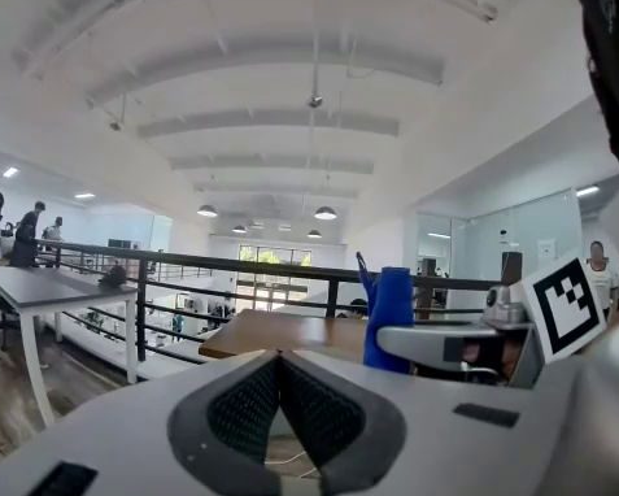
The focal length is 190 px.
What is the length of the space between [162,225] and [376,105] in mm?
6233

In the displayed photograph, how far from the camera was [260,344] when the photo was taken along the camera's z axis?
0.624 m

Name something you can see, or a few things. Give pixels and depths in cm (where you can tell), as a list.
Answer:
- cloth [387,314]: 17.1 cm
- wooden table [270,329]: 80.6 cm
- dark railing [178,264]

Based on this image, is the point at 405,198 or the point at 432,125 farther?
the point at 405,198

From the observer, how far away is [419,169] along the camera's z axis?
2968 millimetres

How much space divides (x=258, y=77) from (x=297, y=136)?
62.61 inches

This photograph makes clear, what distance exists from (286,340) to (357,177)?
525.3 cm

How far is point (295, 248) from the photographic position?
675.4 cm

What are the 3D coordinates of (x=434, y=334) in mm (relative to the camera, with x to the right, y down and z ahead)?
(96, 63, 133)

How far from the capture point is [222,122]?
3261mm

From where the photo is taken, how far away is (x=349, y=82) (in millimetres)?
2543

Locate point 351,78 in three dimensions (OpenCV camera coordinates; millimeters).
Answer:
(710, -2520, 2456)

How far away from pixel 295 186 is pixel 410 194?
3.440 metres

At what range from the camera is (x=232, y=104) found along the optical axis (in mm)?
2951

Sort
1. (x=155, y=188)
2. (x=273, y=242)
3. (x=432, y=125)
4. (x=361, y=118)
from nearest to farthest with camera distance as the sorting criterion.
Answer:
(x=432, y=125), (x=361, y=118), (x=155, y=188), (x=273, y=242)

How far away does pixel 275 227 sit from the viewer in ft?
22.128

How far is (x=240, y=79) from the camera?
240.7 centimetres

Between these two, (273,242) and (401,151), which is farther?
(273,242)
